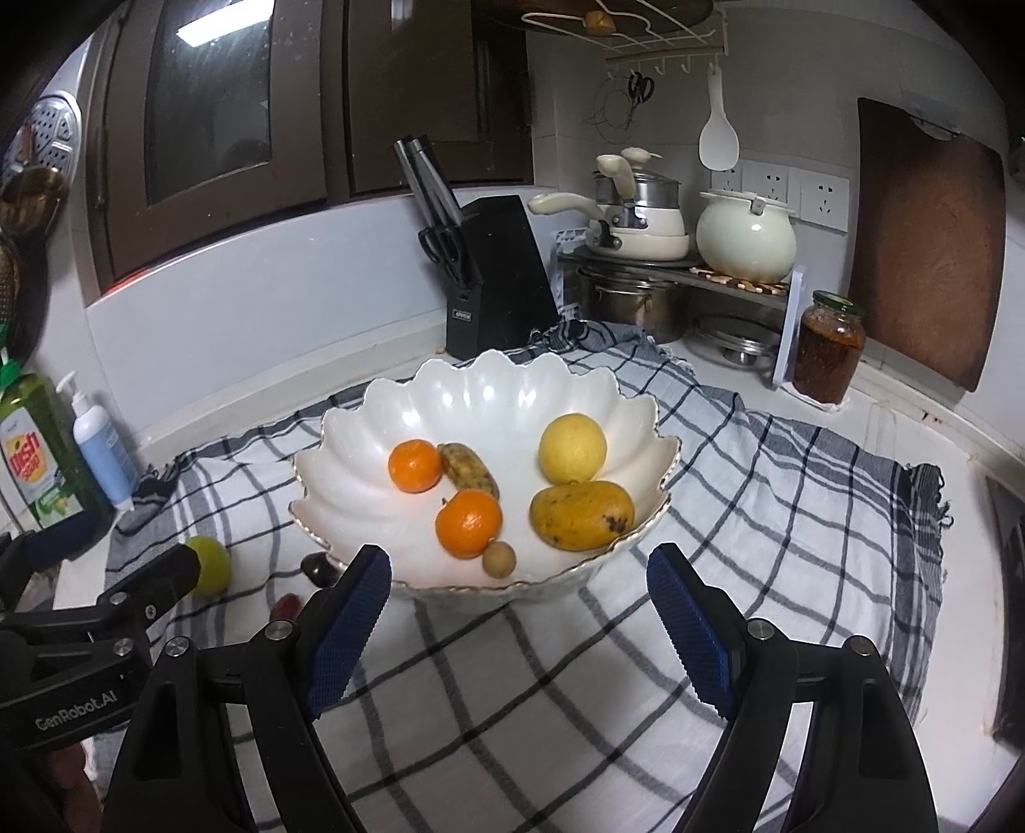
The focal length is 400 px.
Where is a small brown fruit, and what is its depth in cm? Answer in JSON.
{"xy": [498, 557], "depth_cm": 23.9}
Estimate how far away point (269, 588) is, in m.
0.244
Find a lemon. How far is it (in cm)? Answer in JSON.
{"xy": [571, 448], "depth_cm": 29.3}
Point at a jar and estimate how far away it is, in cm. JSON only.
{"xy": [826, 346], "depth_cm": 39.0}
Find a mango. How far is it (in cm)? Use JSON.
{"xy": [582, 516], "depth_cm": 24.2}
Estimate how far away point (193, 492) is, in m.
0.337
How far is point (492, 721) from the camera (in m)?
0.175
